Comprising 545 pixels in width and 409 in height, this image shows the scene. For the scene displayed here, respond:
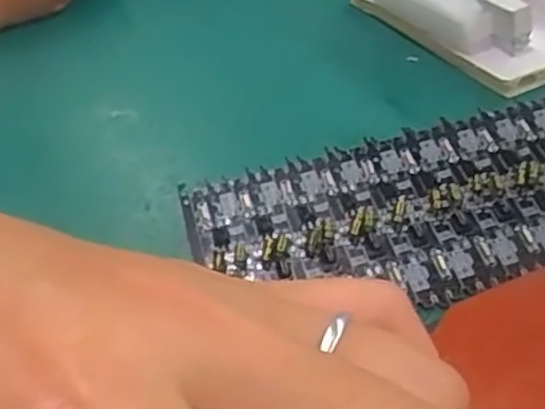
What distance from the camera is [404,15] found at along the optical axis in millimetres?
414

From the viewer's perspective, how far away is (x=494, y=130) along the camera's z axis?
282mm

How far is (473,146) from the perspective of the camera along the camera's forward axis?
279 millimetres

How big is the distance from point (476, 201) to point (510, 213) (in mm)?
13

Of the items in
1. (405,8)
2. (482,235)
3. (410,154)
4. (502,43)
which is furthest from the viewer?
(405,8)

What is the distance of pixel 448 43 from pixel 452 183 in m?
0.14

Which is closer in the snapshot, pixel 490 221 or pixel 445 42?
pixel 490 221

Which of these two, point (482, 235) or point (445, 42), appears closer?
point (482, 235)

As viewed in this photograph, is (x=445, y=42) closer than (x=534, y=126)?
No

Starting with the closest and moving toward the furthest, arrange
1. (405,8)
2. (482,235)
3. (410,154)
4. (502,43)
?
(482,235)
(410,154)
(502,43)
(405,8)

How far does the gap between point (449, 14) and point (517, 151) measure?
4.59 inches

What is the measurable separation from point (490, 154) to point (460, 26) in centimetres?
11.1

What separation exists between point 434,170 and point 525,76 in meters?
0.10

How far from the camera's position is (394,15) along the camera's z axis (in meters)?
0.42

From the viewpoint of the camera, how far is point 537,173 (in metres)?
0.27

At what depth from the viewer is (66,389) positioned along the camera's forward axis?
0.09m

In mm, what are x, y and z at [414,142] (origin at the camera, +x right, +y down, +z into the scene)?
(55, -24, 285)

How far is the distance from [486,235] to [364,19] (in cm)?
24.1

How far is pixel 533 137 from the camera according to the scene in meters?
0.28

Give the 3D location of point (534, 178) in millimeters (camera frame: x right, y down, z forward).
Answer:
(94, -9, 264)

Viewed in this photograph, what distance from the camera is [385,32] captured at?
434 millimetres

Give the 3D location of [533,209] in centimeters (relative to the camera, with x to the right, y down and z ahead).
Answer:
(9.1, 0.2, 25.6)

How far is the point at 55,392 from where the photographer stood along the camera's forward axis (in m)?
0.09
